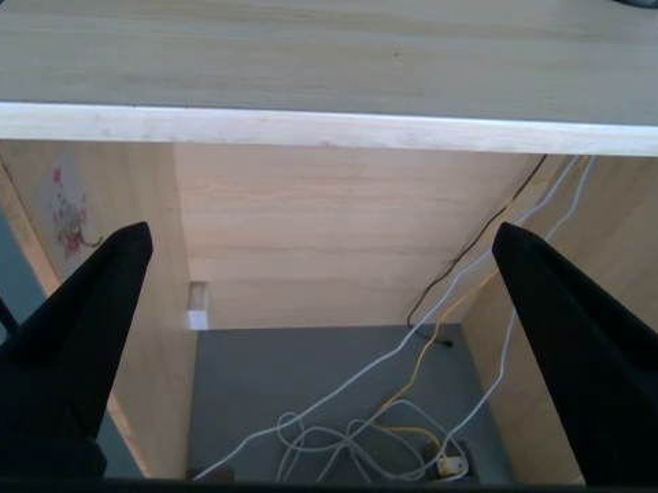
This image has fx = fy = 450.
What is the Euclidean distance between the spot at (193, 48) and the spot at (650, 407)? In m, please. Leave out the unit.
0.243
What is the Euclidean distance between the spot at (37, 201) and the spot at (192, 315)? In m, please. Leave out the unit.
0.718
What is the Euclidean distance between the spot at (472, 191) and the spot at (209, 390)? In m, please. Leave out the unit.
0.730
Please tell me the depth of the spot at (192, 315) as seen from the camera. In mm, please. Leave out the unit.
951
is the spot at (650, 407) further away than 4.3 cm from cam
Yes.
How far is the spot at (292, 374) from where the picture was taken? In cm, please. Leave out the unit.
108.7
